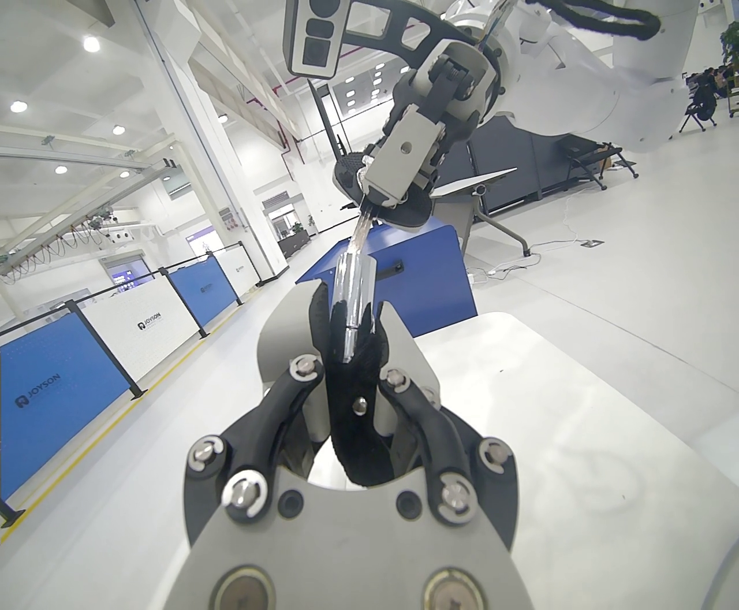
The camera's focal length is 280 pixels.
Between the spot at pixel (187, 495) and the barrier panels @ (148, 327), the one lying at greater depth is the barrier panels @ (148, 327).
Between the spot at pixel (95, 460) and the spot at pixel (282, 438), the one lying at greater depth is the spot at pixel (95, 460).
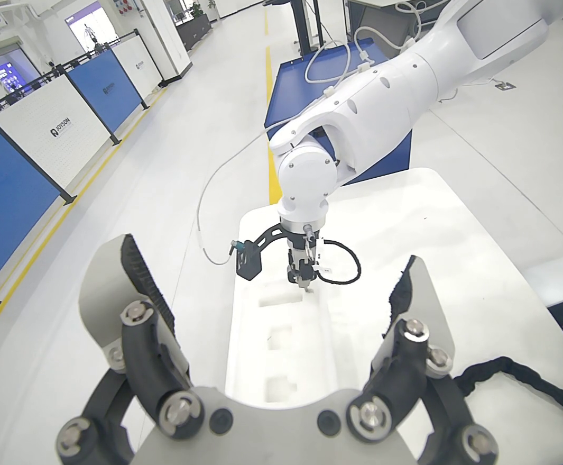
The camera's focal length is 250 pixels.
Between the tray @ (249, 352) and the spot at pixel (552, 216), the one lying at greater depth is the spot at pixel (552, 216).
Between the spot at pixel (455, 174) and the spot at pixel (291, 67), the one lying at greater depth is the spot at pixel (455, 174).
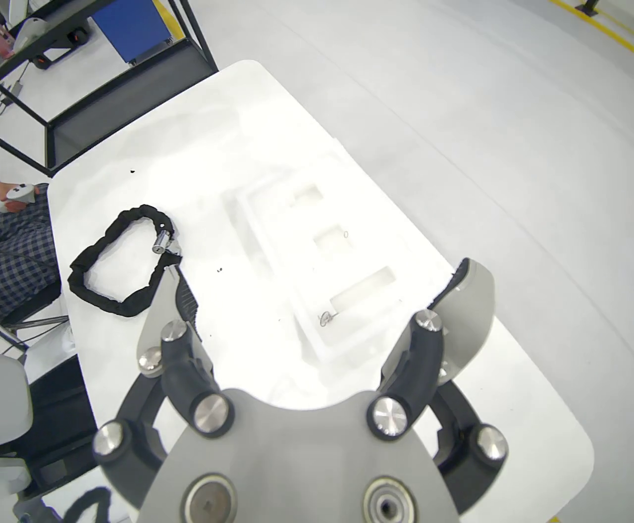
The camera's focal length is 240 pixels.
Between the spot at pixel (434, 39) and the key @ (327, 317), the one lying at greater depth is the spot at pixel (434, 39).
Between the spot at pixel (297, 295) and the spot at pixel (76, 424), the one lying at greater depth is the spot at pixel (76, 424).
